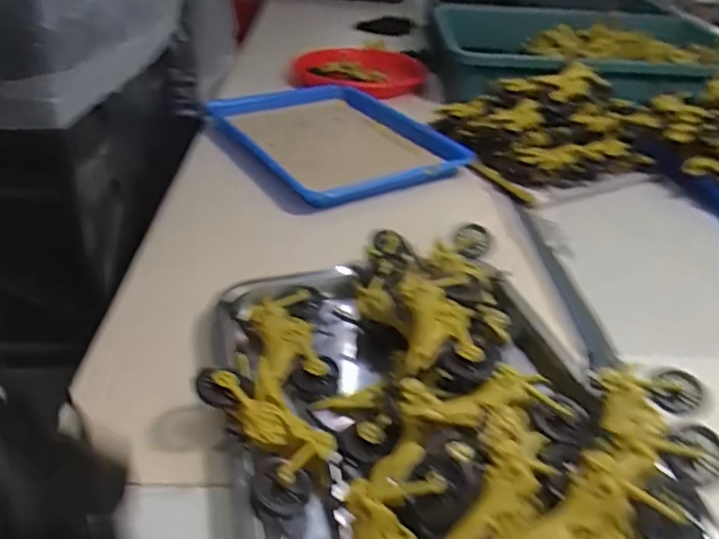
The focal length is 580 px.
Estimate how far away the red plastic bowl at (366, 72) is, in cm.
106.2
